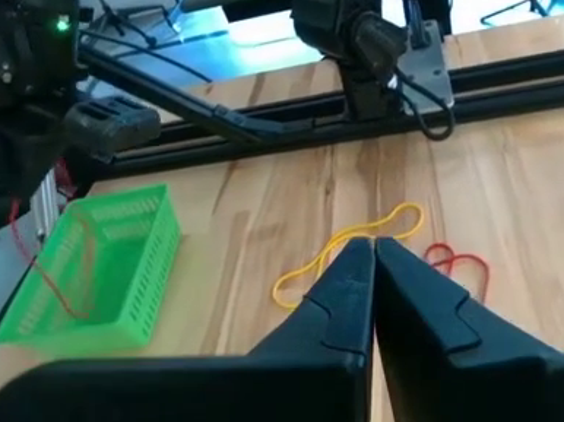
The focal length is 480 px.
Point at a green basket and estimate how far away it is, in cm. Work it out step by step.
Location: (110, 284)
Endpoints: (41, 252), (164, 288)
Apparent size = √((164 − 41)² + (288 − 252)²) = 128 px
Real size ≈ 11.9 cm
Depth = focal length × real size / apparent size = 480 × 11.9 / 128 = 44.6 cm
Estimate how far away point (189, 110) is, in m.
0.503
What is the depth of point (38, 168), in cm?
32.7
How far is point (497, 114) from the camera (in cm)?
48.3
